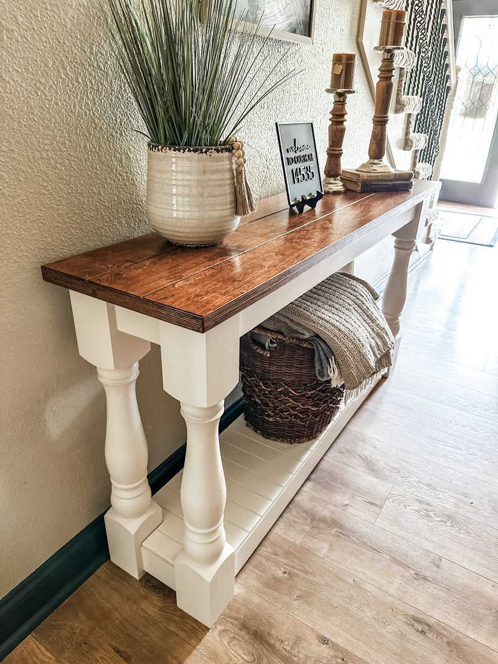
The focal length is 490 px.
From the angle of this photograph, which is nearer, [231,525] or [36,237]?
[36,237]

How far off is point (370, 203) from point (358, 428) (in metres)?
0.82

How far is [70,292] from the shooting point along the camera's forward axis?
979 millimetres

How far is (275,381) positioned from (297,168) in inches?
23.8

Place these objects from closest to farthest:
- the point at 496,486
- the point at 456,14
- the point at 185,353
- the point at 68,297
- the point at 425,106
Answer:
the point at 185,353 < the point at 68,297 < the point at 496,486 < the point at 425,106 < the point at 456,14

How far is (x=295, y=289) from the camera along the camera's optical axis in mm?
1047

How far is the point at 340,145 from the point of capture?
5.16 ft

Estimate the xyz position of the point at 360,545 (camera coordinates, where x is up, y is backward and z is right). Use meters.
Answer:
(-0.59, -1.35, 0.31)

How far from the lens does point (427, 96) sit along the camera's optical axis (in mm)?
3018

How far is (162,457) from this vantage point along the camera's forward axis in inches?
56.6

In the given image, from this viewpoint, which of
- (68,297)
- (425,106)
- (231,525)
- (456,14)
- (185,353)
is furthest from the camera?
(456,14)

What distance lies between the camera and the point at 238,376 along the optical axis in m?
0.90

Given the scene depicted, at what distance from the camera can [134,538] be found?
1178mm

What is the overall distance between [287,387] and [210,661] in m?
0.70

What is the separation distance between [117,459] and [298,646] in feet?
1.92

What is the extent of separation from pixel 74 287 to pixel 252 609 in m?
0.86

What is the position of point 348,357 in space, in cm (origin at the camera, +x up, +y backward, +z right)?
(-7, -130, 27)

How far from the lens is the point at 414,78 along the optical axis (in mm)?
2701

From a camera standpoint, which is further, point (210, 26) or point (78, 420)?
point (78, 420)

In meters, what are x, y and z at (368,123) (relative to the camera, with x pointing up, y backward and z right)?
(0.97, -2.25, 0.55)

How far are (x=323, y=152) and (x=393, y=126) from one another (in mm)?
895

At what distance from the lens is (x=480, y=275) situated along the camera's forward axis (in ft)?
11.1

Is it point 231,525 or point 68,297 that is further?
point 231,525
